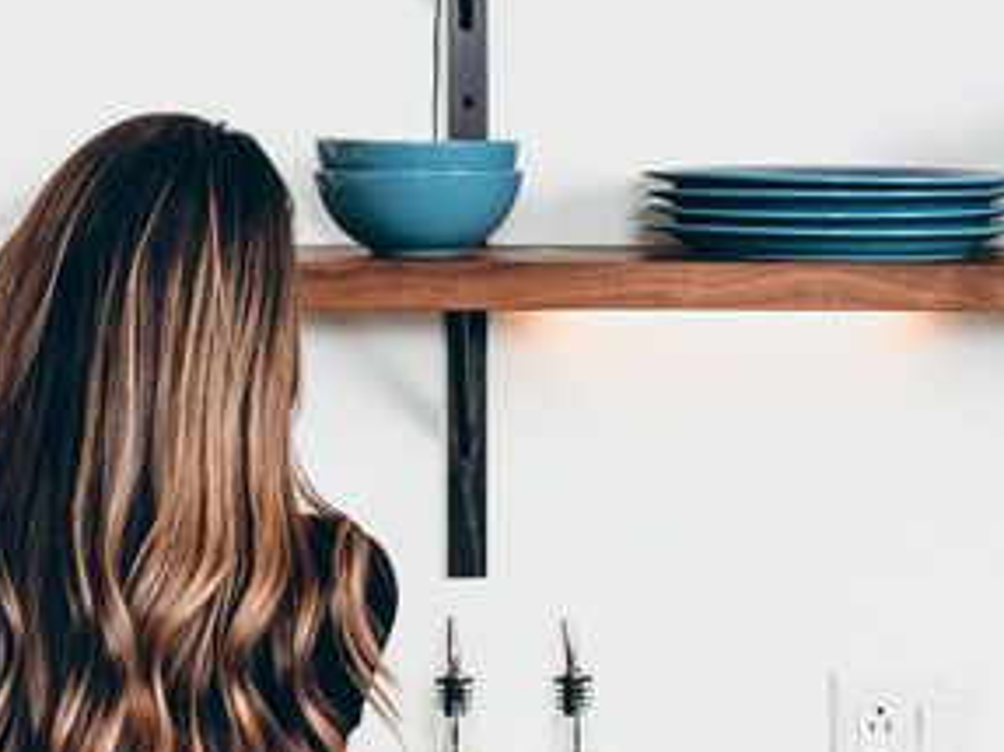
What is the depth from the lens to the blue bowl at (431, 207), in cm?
245.7
